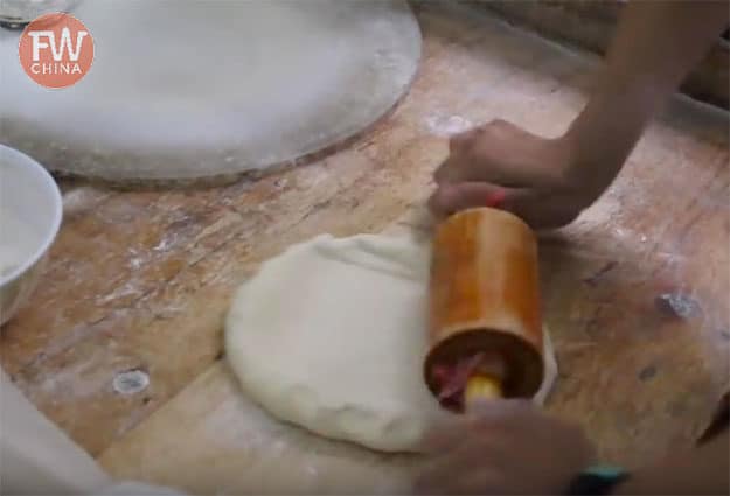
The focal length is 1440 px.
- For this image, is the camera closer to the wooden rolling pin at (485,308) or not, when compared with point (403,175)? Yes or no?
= Yes.
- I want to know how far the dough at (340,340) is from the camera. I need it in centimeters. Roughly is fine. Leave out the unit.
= 122
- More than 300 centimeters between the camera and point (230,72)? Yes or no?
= No.
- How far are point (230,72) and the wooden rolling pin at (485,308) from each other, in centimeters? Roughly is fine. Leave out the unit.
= 52
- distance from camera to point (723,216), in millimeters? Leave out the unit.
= 1393
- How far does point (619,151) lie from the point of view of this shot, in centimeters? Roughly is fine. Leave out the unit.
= 127
